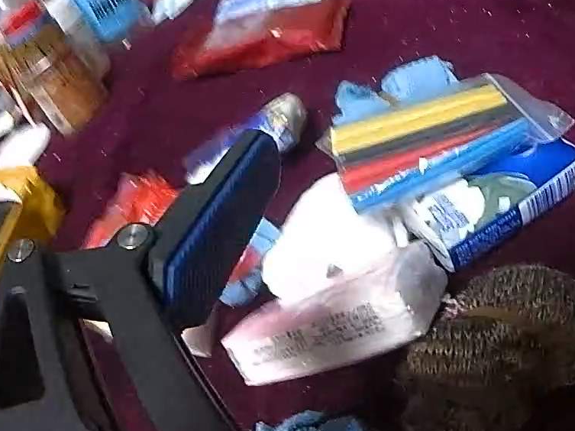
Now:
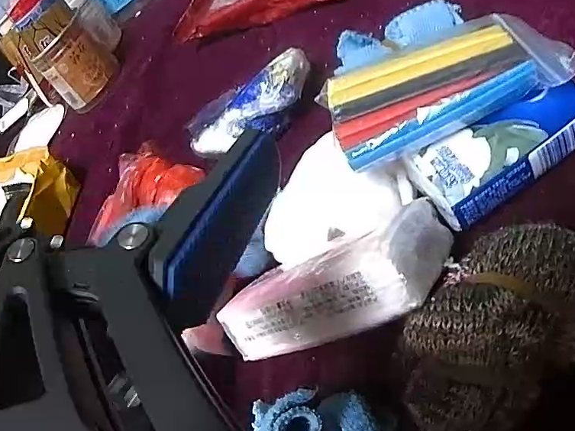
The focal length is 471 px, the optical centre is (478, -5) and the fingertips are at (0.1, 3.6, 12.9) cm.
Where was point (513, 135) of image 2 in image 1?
[505, 186]
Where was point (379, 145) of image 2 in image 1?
[383, 191]
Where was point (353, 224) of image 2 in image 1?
[350, 264]
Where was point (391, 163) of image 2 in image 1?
[389, 209]
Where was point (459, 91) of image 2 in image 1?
[457, 144]
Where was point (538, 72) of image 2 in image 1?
[529, 130]
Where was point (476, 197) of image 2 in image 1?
[470, 241]
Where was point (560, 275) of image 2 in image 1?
[551, 308]
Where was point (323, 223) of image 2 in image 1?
[324, 262]
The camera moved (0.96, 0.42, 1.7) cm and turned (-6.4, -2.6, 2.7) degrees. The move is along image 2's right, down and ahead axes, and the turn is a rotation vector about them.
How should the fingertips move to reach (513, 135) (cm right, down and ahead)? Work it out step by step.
Match in image 1: (505, 186)
Lens distortion: large, but it has little effect on this depth
With the camera's turn undone = (505, 186) rotated by (6.4, 2.6, -2.7) degrees = (533, 126)
Shift in x = 533 − 513 = 20 px
Pixels from centre = 533 − 478 = 55 px
Depth = (focal length × move right − pixels from centre × move ahead) ÷ shift = (471 × 0.96 − 55 × 1.7) ÷ 20 = (452.16 − 93.5) ÷ 20 = 358.66 ÷ 20 = 17.9 cm
Right of the camera ≈ 1.4 cm
Down from the camera ≈ 5.5 cm
Offset = (right, down, depth) − fingertips = (1.4, 5.5, 17.9) − (0.1, 3.6, 12.9) = (1.3, 1.9, 5.0) cm
Between the fingers? no
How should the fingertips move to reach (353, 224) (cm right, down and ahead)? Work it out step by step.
Match in image 1: (350, 264)
Lens distortion: large, but it has little effect on this depth
With the camera's turn undone = (350, 264) rotated by (6.4, 2.6, -2.7) degrees = (390, 201)
Shift in x = 390 − 353 = 37 px
Pixels from centre = 390 − 478 = -88 px
Depth = (focal length × move right − pixels from centre × move ahead) ÷ shift = (471 × 0.96 − (-88) × 1.7) ÷ 37 = (452.16 − (-149.6)) ÷ 37 = 601.76 ÷ 37 = 16.3 cm
Right of the camera ≈ -4.9 cm
Down from the camera ≈ 8.9 cm
Offset = (right, down, depth) − fingertips = (-4.9, 8.9, 16.3) − (0.1, 3.6, 12.9) = (-5.0, 5.3, 3.4) cm
Between the fingers? no
